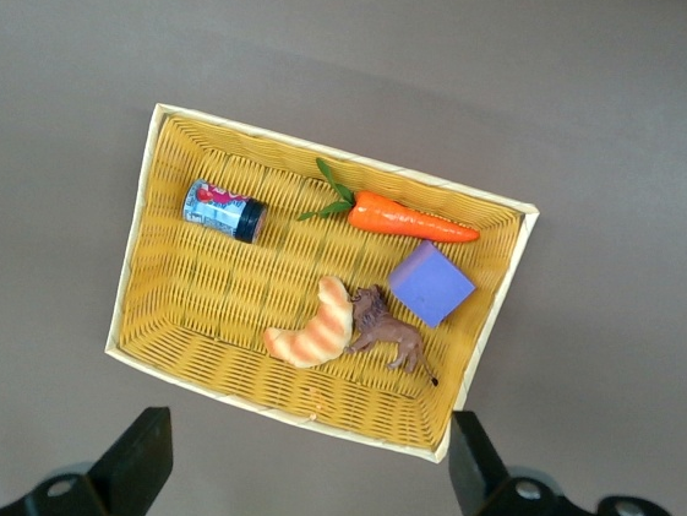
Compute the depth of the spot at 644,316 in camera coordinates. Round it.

0.53 meters

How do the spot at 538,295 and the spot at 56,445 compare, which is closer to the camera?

The spot at 538,295

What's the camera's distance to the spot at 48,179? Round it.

0.55 meters

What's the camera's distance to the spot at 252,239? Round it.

0.50 meters

